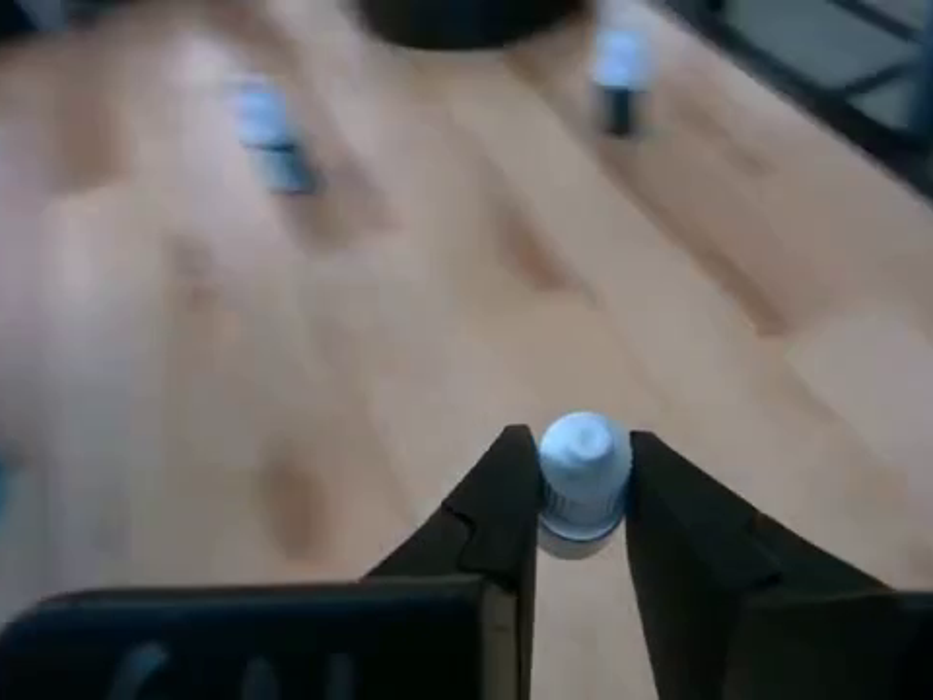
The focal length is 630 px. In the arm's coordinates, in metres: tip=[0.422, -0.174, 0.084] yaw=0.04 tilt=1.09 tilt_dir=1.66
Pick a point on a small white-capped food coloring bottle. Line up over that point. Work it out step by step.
Small white-capped food coloring bottle: pixel (584, 483)
Where the gripper would land: (606, 610)
Offset right in the image ~ -0.002 m
Offset up in the image ~ -0.013 m, ignoring height (the point only appears above the landing spot because of the viewpoint)
Image right, in the arm's axes = (cos(yaw), sin(yaw)) = (cos(0.04), sin(0.04)) = (0.999, 0.040)
Image up, in the arm's axes = (-sin(yaw), cos(yaw)) = (-0.040, 0.999)
Move = offset right * image right + offset up * image up = -0.002 * (0.999, 0.040) + (-0.013) * (-0.040, 0.999) = (-0.001, -0.013) m
New position = tip + move = (0.422, -0.174) + (-0.001, -0.013) = (0.421, -0.187) m
Distance to move = sqrt((-0.001)**2 + (-0.013)**2) = 0.013 m
Lined up before the move (within 0.02 m)? 0.013 < 0.02, so yes
